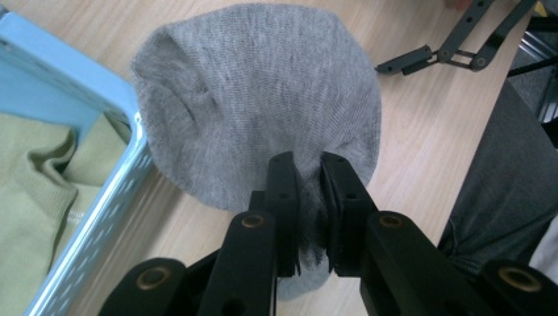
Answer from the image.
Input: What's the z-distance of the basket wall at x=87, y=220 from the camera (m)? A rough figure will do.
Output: 0.11
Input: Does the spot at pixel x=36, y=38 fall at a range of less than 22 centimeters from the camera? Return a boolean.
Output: True
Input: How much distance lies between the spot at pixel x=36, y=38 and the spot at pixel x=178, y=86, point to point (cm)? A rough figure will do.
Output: 5
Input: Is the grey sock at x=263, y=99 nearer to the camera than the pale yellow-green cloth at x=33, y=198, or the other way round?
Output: grey sock
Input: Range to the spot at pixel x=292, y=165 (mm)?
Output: 103
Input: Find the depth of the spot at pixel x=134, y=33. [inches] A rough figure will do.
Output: 8
